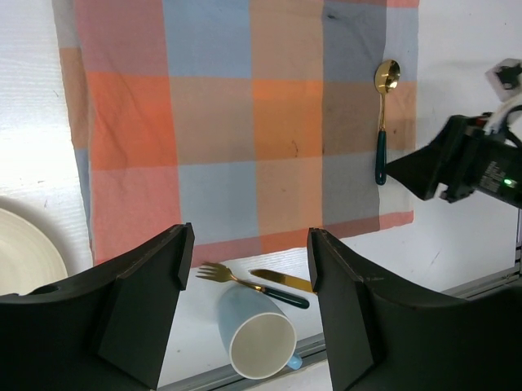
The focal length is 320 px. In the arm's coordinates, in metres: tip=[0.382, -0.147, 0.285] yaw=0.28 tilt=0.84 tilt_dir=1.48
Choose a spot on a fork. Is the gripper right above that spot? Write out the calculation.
Fork: pixel (213, 272)
Spot straight below the gripper: (177, 188)
Error right in the image: about 0.045 m
Error up in the image: about -0.116 m
Image right, in the arm's axes = (cos(yaw), sin(yaw)) = (cos(0.28), sin(0.28)) = (0.961, 0.276)
Image up, in the arm's axes = (-sin(yaw), cos(yaw)) = (-0.276, 0.961)
Move = error right * image right + error up * image up = 0.045 * (0.961, 0.276) + (-0.116) * (-0.276, 0.961) = (0.075, -0.099) m
Target = tip + move = (0.382, -0.147) + (0.075, -0.099) = (0.457, -0.246) m
Length of the move = sqrt(0.075^2 + (-0.099)^2) = 0.124 m
Lined up (within 0.02 m)? 0.124 >= 0.02, so no
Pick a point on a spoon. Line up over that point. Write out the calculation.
Spoon: pixel (388, 71)
Spot straight below the gripper: (177, 188)
Error right in the image: about 0.300 m
Error up in the image: about 0.165 m
Image right, in the arm's axes = (cos(yaw), sin(yaw)) = (cos(0.28), sin(0.28)) = (0.961, 0.276)
Image up, in the arm's axes = (-sin(yaw), cos(yaw)) = (-0.276, 0.961)
Move = error right * image right + error up * image up = 0.300 * (0.961, 0.276) + 0.165 * (-0.276, 0.961) = (0.243, 0.241) m
Target = tip + move = (0.382, -0.147) + (0.243, 0.241) = (0.625, 0.094) m
Length of the move = sqrt(0.243^2 + 0.241^2) = 0.342 m
Lined up already (within 0.02 m)? 0.342 >= 0.02, so no
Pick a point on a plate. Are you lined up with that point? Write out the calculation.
Plate: pixel (31, 262)
Spot straight below the gripper: (177, 188)
Error right in the image: about -0.162 m
Error up in the image: about -0.080 m
Image right, in the arm's axes = (cos(yaw), sin(yaw)) = (cos(0.28), sin(0.28)) = (0.961, 0.276)
Image up, in the arm's axes = (-sin(yaw), cos(yaw)) = (-0.276, 0.961)
Move = error right * image right + error up * image up = -0.162 * (0.961, 0.276) + (-0.080) * (-0.276, 0.961) = (-0.134, -0.122) m
Target = tip + move = (0.382, -0.147) + (-0.134, -0.122) = (0.248, -0.269) m
Length of the move = sqrt((-0.134)^2 + (-0.122)^2) = 0.181 m
Lined up (within 0.02 m)? 0.181 >= 0.02, so no
